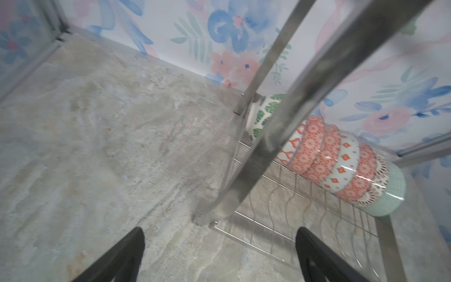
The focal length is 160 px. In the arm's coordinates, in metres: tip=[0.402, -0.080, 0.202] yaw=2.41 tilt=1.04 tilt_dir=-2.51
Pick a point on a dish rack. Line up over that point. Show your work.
Dish rack: pixel (268, 202)
Where the gripper would land: (180, 242)
Offset right in the picture ≈ 0.173 m
Offset up in the picture ≈ 0.068 m
Picture right, in the arm's axes = (cos(yaw), sin(yaw)) = (cos(2.41), sin(2.41)) = (-0.744, 0.668)
Picture up, in the arm's axes = (-sin(yaw), cos(yaw)) = (-0.668, -0.744)
Move = offset right * picture right + offset up * picture up = 0.173 * (-0.744, 0.668) + 0.068 * (-0.668, -0.744) = (-0.174, 0.065) m
Goal = tip + move = (0.402, -0.080) + (-0.174, 0.065) = (0.228, -0.015) m
Length of the move = sqrt((-0.174)^2 + 0.065^2) = 0.186 m
Lined up before moving (within 0.02 m)? 0.186 >= 0.02, so no
